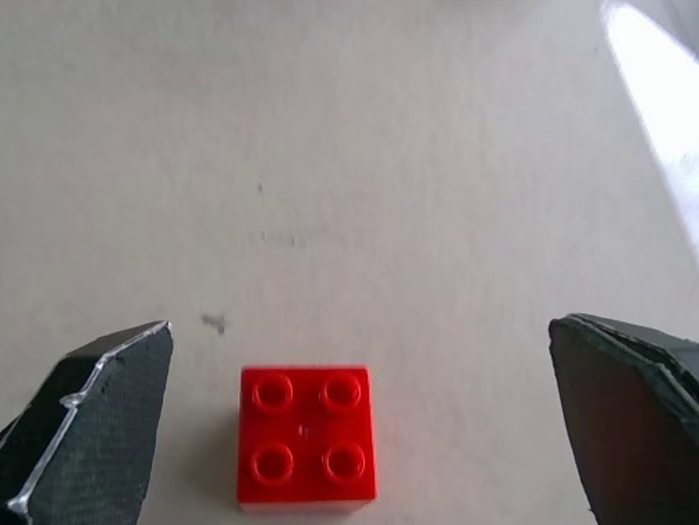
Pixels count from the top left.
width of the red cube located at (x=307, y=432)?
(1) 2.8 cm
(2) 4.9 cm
(1)

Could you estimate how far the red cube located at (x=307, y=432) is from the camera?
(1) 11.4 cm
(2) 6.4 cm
(1)

